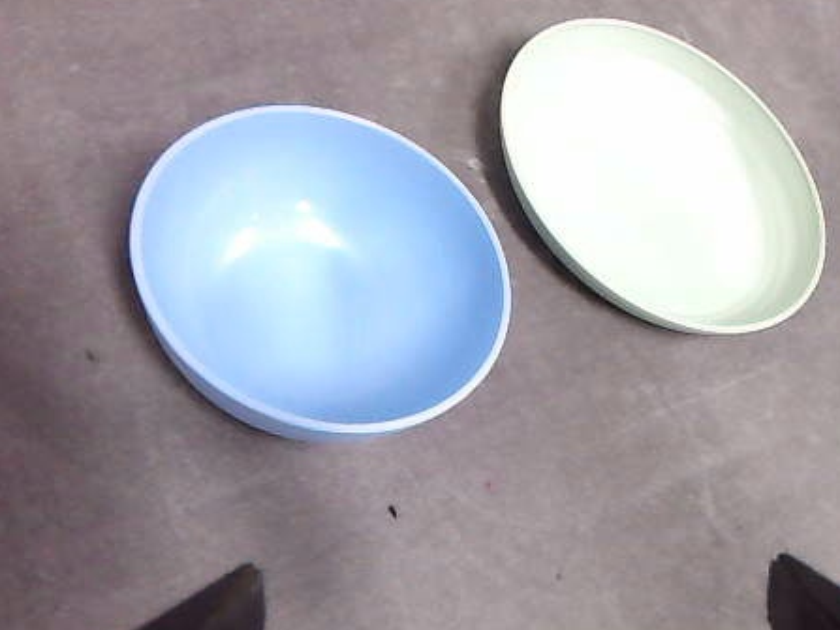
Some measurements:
To find the green plate at 658,175 in a copy of this photo rotated 180 degrees, should you look on the right or left? left
In an upside-down mirrored copy of this picture, flipped only top to bottom, which half holds the green plate at 658,175: left or right? right
